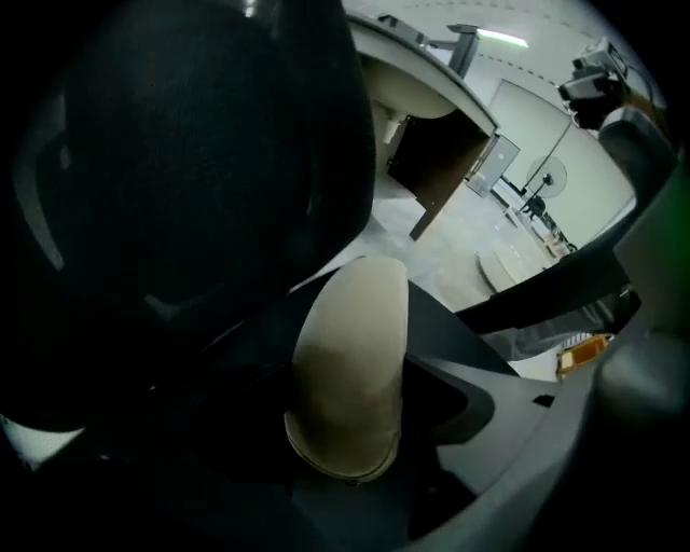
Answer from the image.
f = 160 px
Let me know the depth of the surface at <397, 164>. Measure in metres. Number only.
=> 0.867
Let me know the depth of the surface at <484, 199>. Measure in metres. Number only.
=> 2.103
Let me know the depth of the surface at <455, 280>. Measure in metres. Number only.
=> 0.874
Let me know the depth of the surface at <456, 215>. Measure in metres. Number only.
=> 1.377
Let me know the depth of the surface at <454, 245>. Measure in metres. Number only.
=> 1.066
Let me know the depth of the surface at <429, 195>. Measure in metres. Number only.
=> 0.785
